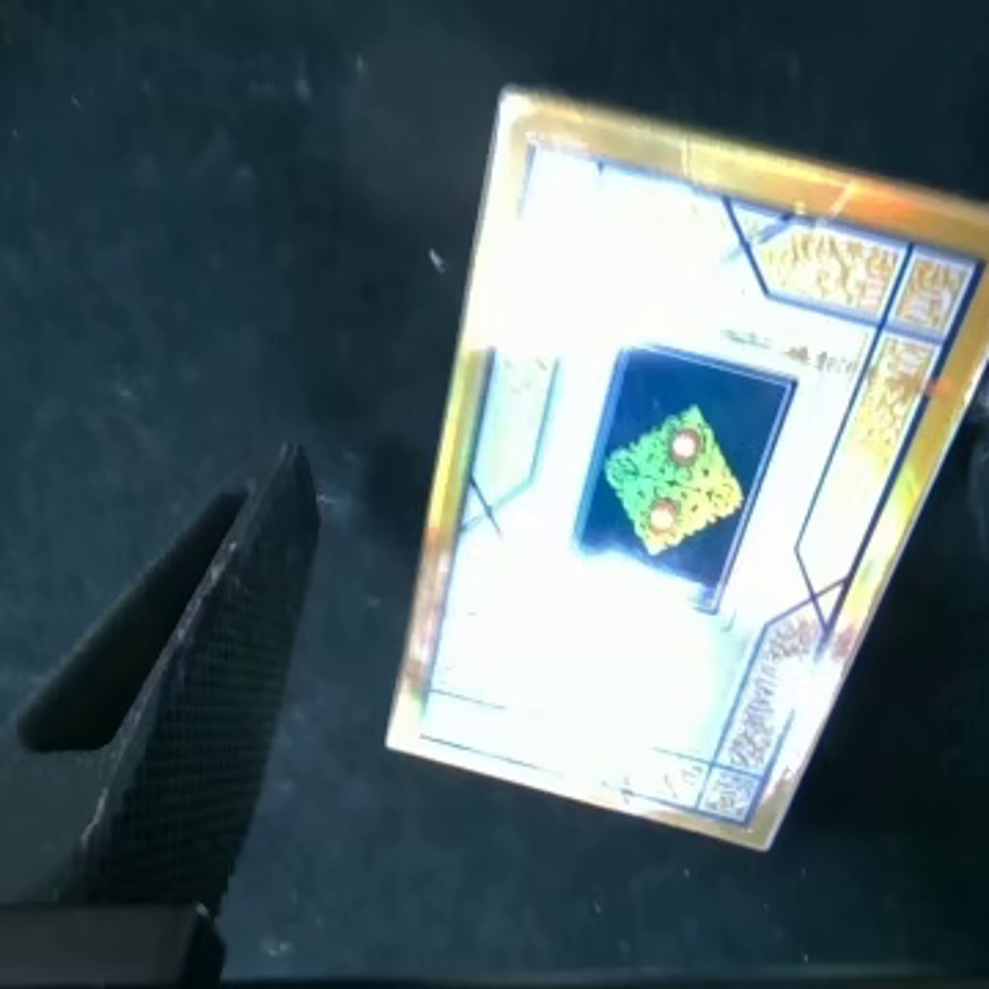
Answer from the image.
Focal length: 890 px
Operator: What gripper opening do I need for the flat box at <704, 471> (centimeters)?
Robot: Roughly 5.9 cm.
